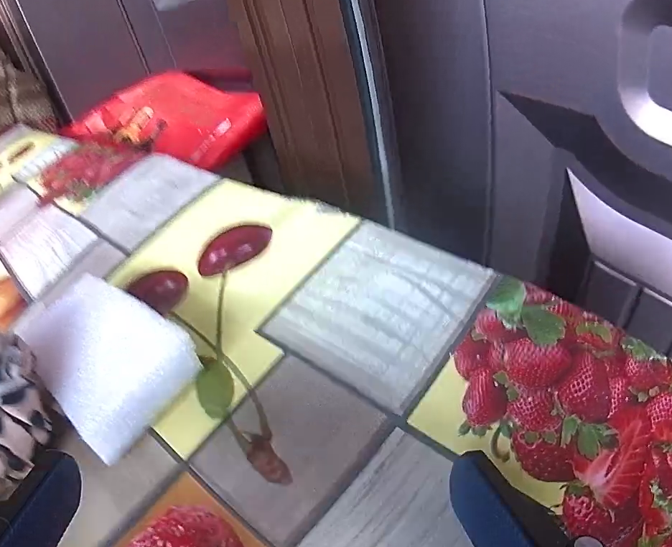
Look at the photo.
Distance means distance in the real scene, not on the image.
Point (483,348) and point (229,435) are 3.6 inches apart.
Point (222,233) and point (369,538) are 6.2 inches apart.
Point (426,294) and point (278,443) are 3.0 inches apart.
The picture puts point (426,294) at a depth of 6.5 inches.
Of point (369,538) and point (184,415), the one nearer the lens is point (369,538).
